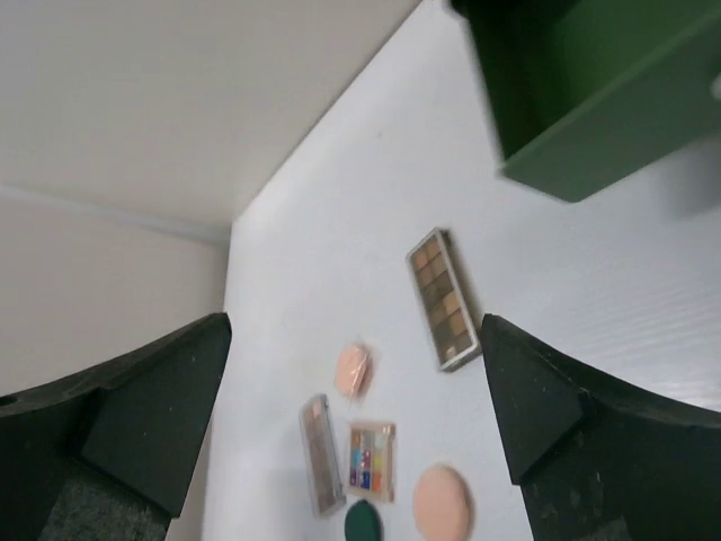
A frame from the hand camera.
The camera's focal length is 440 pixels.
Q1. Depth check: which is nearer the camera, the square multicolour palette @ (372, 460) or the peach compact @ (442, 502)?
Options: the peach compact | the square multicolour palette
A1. the peach compact

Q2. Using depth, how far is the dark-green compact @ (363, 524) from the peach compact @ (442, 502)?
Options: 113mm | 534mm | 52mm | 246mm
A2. 113mm

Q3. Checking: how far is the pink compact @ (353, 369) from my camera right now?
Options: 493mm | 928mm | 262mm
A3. 493mm

